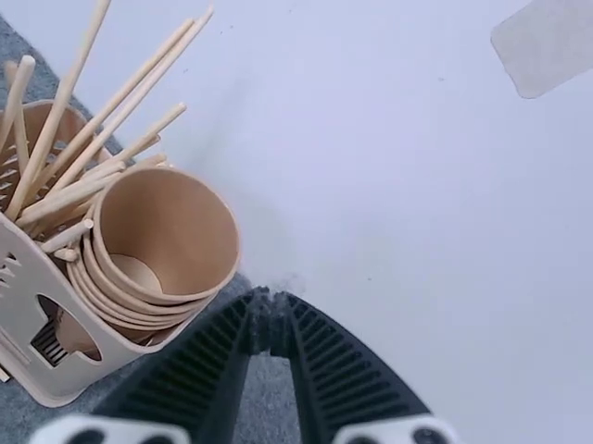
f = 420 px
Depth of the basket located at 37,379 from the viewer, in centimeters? I'd say 28.8 centimeters.
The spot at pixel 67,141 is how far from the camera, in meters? Maybe 0.254 meters.
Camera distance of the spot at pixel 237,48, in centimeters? The camera is 36.7 centimeters from the spot at pixel 237,48.
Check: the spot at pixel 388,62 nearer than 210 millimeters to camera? no
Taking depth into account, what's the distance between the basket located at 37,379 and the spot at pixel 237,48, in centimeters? Just about 30.0 centimeters.
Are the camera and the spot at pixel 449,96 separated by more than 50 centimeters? no
